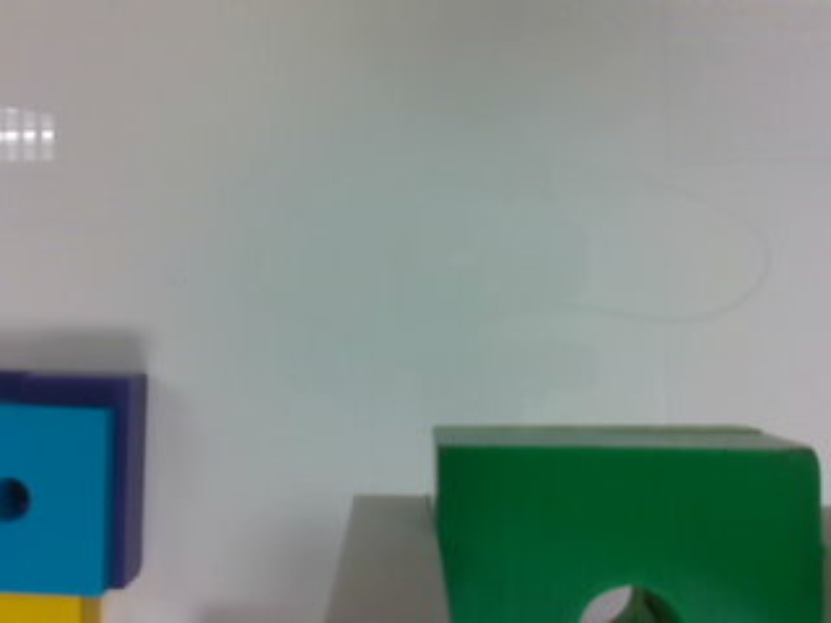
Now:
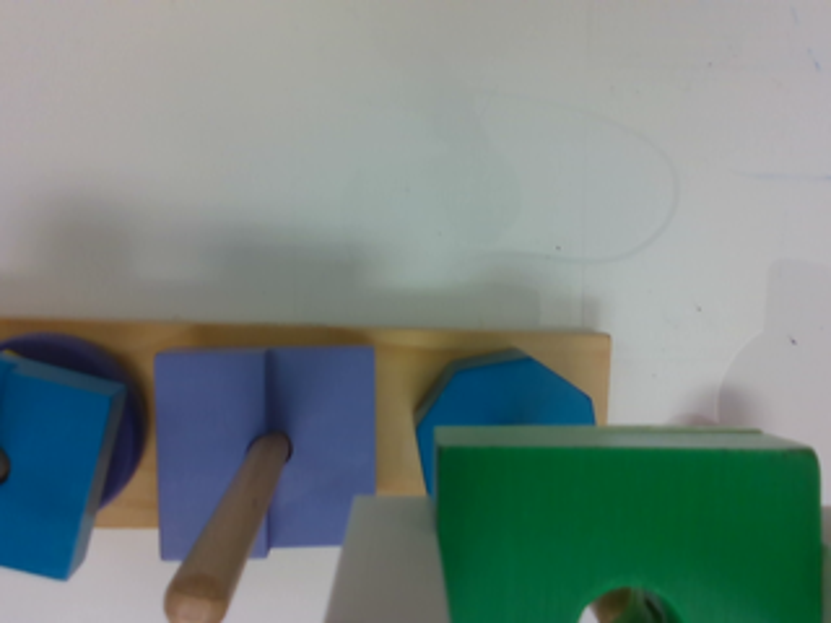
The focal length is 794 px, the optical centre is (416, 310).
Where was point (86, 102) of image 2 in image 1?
[330, 423]
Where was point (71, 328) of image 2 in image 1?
out of view
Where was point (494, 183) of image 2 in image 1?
hidden
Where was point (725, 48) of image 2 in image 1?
out of view
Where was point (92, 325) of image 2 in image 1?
out of view
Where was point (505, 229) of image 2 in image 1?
hidden
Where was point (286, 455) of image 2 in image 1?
out of view
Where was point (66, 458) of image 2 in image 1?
out of view
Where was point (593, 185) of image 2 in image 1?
out of view
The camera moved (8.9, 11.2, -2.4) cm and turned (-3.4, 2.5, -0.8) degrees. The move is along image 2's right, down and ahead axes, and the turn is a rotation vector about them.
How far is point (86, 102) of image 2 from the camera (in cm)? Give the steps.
Same point in image 1: (330, 423)
Lens distortion: small
With the camera's turn undone = (330, 423) rotated by (3.4, -2.5, 0.8) degrees = (294, 374)
Shift in y = 374 - 102 = 272 px
Pixels from centre = 374 - 310 = 64 px
Depth = (focal length · move down - pixels from centre · move ahead) / shift = (794 · 11.2 - 64 · (-2.4)) / 272 = (8892.8 - (-153.6)) / 272 = 9046.4 / 272 = 33.3 cm
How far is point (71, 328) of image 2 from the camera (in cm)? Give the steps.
Same point in image 1: out of view, so can't triangulate
Estimated depth ≈ 32.7 cm
